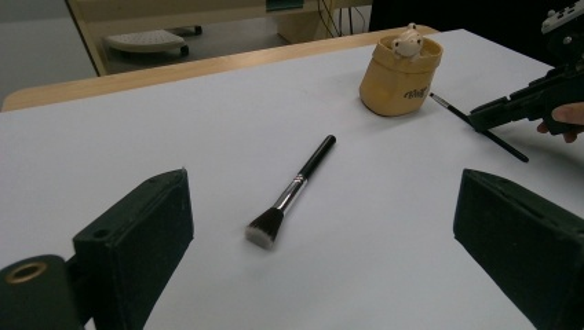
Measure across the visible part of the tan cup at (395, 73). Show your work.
True size ≈ 7.4 cm
Edge pixels: (369, 64), (429, 86)
Size in the image = sqrt((429 - 369)^2 + (86 - 64)^2) = 64 px
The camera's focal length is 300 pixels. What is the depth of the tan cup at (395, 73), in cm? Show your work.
Depth = focal length * true size / size in the image = 300 * 7.4 / 64 = 34.7 cm
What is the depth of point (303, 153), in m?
0.314
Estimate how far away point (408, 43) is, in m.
0.304
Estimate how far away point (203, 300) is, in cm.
19.8
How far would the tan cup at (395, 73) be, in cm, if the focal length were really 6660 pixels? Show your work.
Depth = focal length * true size / size in the image = 6660 * 7.4 / 64 = 770.1 cm
